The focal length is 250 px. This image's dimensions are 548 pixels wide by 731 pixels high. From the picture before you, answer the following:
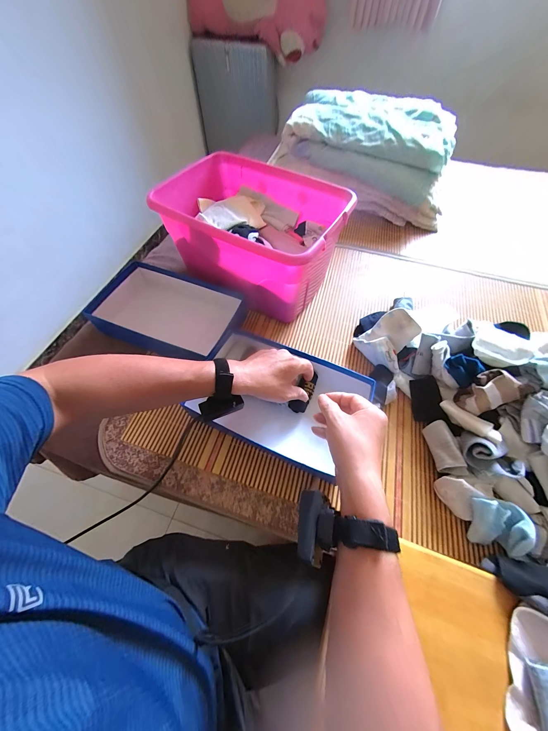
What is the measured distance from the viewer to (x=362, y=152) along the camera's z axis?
2.423 feet

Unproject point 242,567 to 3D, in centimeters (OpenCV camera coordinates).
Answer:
(-5.2, 33.4, 41.9)

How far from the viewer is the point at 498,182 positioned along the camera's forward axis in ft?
3.546

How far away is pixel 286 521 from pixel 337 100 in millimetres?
1207

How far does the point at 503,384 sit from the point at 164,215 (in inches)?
26.92

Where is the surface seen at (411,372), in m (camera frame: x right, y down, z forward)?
(0.286, 0.014, 0.526)

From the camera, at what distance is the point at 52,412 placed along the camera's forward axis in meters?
0.289

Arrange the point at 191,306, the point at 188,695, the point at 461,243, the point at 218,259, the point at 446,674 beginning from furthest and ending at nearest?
the point at 461,243 > the point at 191,306 > the point at 218,259 > the point at 446,674 > the point at 188,695

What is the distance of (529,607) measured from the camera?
324 millimetres

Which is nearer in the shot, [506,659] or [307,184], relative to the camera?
[506,659]

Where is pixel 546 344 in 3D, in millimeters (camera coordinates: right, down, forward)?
(609, -47, 565)

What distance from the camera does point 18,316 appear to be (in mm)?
966

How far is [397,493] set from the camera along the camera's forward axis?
1.450ft

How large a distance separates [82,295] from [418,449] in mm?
1316

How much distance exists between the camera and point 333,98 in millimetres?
831

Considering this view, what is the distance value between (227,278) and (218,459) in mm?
404

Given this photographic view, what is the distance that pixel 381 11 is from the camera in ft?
3.917

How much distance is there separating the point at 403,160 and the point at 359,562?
97.6 centimetres

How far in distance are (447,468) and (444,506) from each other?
0.212ft

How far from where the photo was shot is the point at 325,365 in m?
0.486

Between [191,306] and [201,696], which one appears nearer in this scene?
[201,696]

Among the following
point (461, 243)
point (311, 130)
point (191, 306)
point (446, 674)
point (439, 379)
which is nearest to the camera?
point (446, 674)
